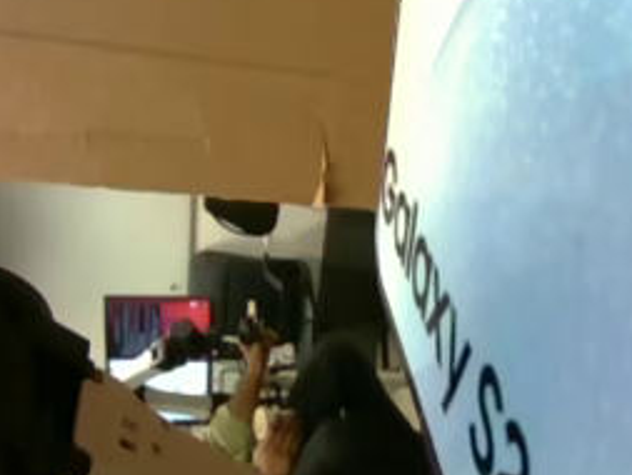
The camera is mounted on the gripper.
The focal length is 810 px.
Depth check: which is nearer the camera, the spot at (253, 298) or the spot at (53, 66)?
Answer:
The spot at (53, 66).
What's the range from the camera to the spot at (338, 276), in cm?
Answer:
~362.4 centimetres.
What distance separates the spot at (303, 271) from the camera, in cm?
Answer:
~363.8 centimetres.
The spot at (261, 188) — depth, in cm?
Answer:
~92.6 centimetres.
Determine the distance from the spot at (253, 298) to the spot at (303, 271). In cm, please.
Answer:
~24.5 centimetres.
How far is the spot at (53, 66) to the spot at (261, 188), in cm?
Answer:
~23.0 centimetres.
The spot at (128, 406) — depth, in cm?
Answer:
~34.2 centimetres.
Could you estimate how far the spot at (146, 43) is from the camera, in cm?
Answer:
~87.3 centimetres.
